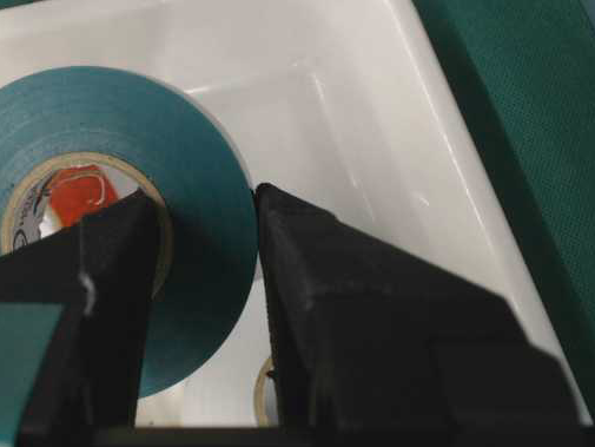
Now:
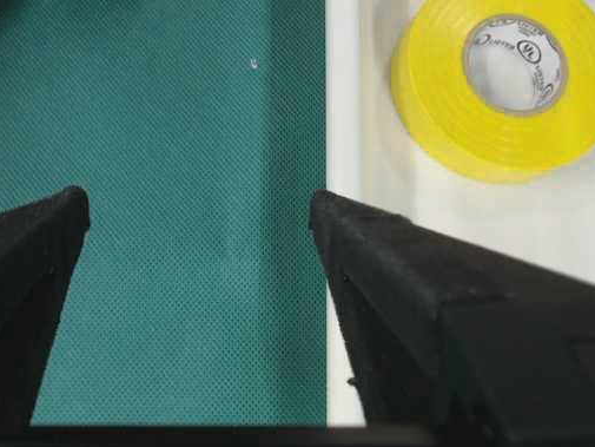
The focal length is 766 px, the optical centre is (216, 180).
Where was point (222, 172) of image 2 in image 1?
out of view
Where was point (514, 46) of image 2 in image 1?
out of view
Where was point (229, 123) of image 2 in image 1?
out of view
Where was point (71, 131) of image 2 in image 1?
out of view
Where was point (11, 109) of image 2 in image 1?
out of view
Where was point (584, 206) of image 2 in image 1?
out of view
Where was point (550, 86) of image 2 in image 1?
out of view
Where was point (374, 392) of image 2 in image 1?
on the gripper
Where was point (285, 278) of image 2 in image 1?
out of view
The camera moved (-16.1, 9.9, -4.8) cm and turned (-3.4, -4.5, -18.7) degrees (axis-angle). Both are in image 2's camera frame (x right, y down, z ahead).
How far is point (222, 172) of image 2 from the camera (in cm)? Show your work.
Match in image 1: out of view, so can't triangulate
Estimated depth ≈ 26.0 cm
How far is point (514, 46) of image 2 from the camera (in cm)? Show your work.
Match in image 1: out of view, so can't triangulate
Estimated depth ≈ 27.2 cm
